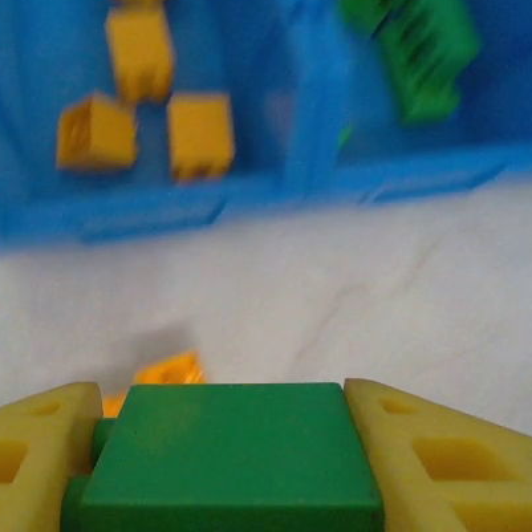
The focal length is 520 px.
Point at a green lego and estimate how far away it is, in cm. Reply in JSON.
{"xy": [368, 0], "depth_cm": 33.6}
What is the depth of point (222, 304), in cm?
28.8
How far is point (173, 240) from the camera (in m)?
0.29
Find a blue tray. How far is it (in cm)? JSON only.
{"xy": [13, 11], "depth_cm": 31.6}
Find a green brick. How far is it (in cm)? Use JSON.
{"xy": [199, 458], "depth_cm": 7.2}
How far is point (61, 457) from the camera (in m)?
0.07
